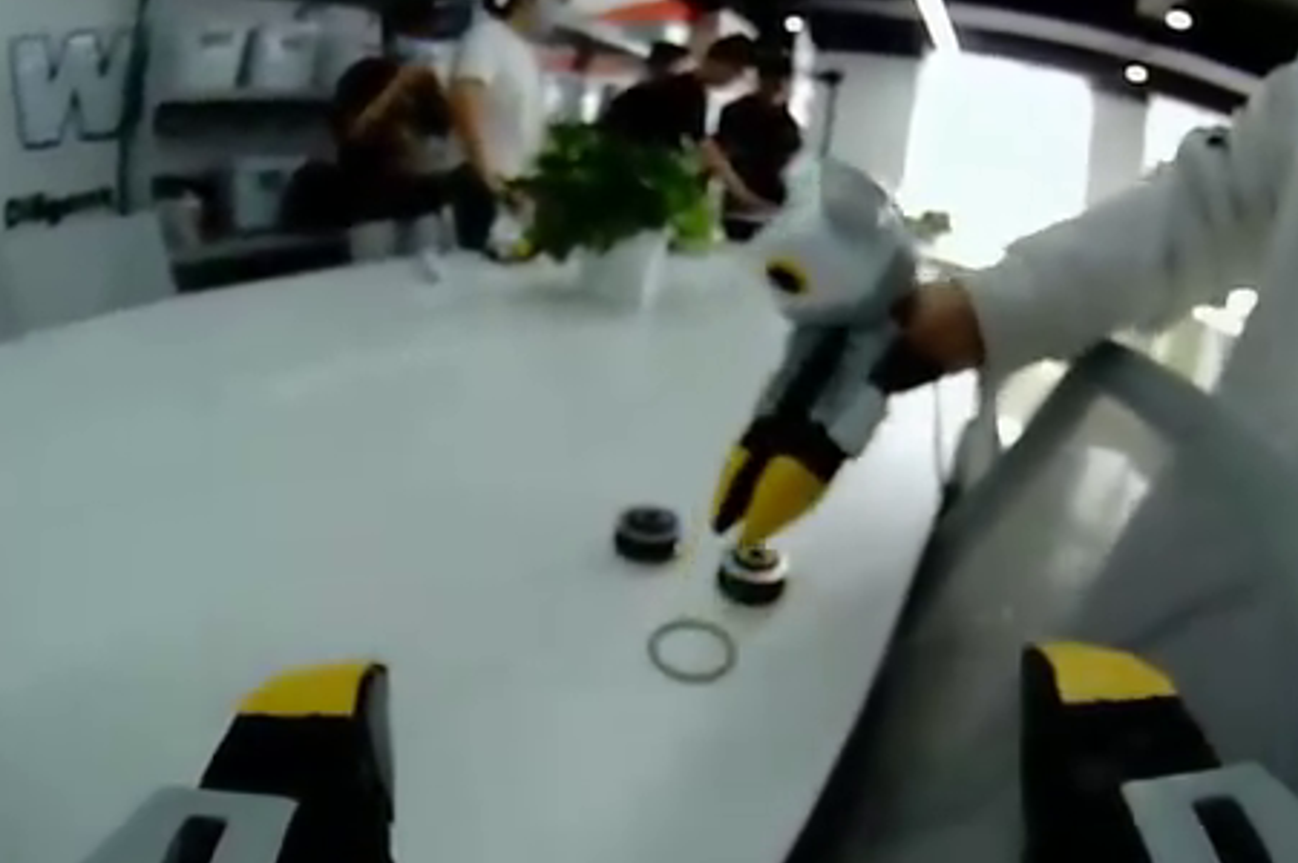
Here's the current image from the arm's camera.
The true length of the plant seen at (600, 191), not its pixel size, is 283 millimetres.
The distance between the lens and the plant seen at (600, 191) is 930 millimetres.
